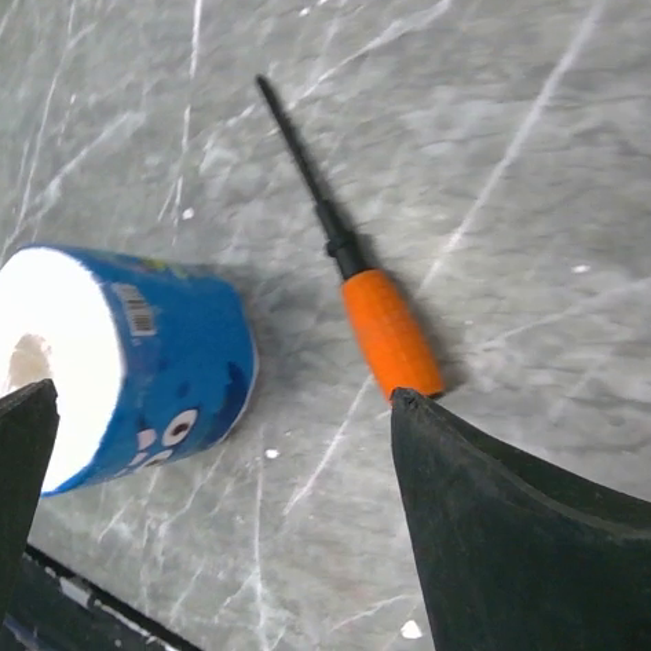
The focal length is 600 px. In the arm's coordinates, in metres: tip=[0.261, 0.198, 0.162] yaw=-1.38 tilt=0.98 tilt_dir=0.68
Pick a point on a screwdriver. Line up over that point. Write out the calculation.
Screwdriver: at (387, 331)
Going straight down, the gripper lands at: (401, 353)
Gap right in the picture: about -0.006 m
Gap up in the picture: about 0.009 m
Picture right, in the arm's axes = (cos(yaw), sin(yaw)) = (cos(-1.38), sin(-1.38)) = (0.190, -0.982)
Picture up, in the arm's axes = (-sin(yaw), cos(yaw)) = (0.982, 0.190)
Move = gap right * picture right + gap up * picture up = -0.006 * (0.190, -0.982) + 0.009 * (0.982, 0.190) = (0.008, 0.008) m
Goal = tip + move = (0.261, 0.198) + (0.008, 0.008) = (0.269, 0.206) m
Distance to move = sqrt(0.008^2 + 0.008^2) = 0.011 m
Lined up already (within 0.02 m)? 0.011 < 0.02, so yes
